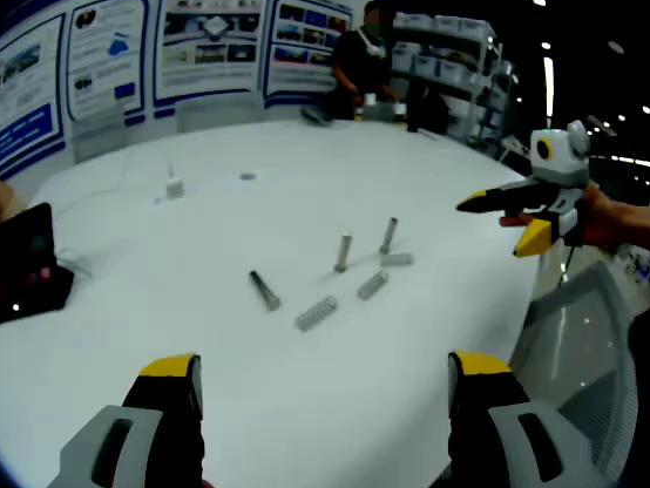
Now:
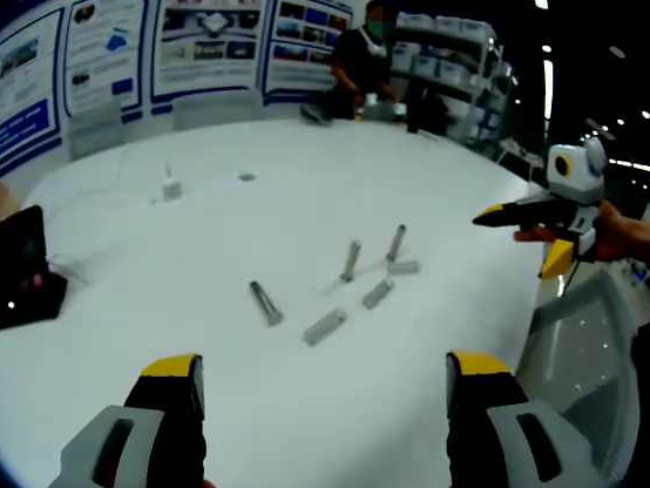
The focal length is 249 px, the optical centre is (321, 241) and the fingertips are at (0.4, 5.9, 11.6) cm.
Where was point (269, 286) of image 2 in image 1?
[267, 275]
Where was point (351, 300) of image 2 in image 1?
[345, 291]
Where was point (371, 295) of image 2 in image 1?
[365, 286]
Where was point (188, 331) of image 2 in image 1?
[189, 322]
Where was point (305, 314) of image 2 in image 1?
[301, 303]
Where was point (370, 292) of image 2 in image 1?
[364, 284]
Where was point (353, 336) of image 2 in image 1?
[348, 326]
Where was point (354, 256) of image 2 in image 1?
[347, 247]
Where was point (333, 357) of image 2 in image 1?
[327, 344]
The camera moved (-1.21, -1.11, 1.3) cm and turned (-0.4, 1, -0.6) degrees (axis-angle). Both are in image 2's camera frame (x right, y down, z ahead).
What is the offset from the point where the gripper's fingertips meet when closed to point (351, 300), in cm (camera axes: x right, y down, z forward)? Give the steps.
In image 1: (345, 291)
Lens distortion: small
Corrected for the turn = (345, 291) rotated by (0.4, -1, 0.6) degrees = (340, 289)
Disparity in x = 340 - 351 = -11 px
Pixels from centre = 340 - 321 = 19 px
Depth = (focal length · move right - pixels from centre · move ahead) / disparity = (249 · (-1.21) - 19 · 1.3) / (-11) = (-301.29 - 24.7) / (-11) = -325.99 / (-11) = 29.6 cm
Right of the camera ≈ 3.7 cm
Down from the camera ≈ 7.2 cm
From the fingertips = (right, down, depth) - fingertips = (3.7, 7.2, 29.6) - (0.4, 5.9, 11.6) = (3.3, 1.3, 18.0) cm
If I closed now, would that point be between the fingertips? no
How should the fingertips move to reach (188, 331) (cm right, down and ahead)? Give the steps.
In image 1: (189, 322)
Lens distortion: too large to triangulate
Depth by eye ≈ 22.1 cm
Right of the camera ≈ -13.8 cm
Down from the camera ≈ 9.3 cm
From the fingertips = (right, down, depth) - fingertips = (-13.8, 9.3, 22.1) - (0.4, 5.9, 11.6) = (-14.2, 3.4, 10.5) cm
If I closed now, would that point be between the fingertips? no
